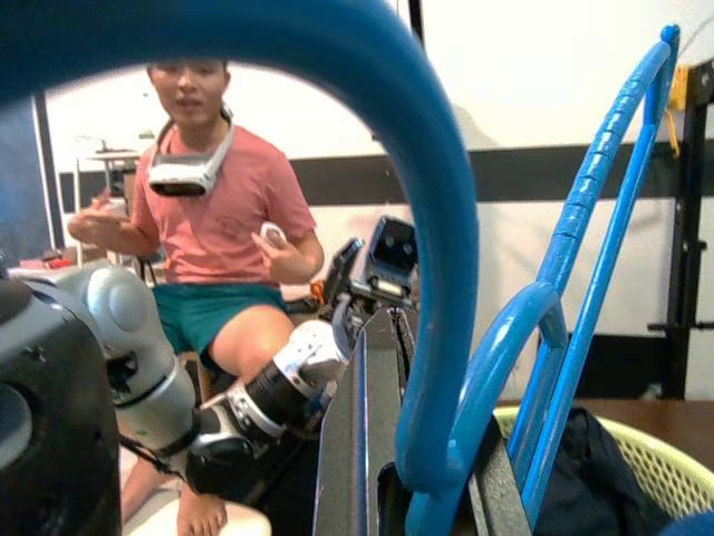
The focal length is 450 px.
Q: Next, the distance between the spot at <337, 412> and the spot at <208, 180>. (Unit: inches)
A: approx 40.0 inches
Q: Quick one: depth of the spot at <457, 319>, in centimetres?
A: Estimated at 5.8 centimetres.
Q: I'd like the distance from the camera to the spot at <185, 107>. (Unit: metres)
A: Depth: 0.979 metres.
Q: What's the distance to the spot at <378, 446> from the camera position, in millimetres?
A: About 66 millimetres from the camera.
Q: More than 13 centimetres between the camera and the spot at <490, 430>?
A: No
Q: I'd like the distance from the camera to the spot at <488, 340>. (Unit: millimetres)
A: 73 millimetres or so.
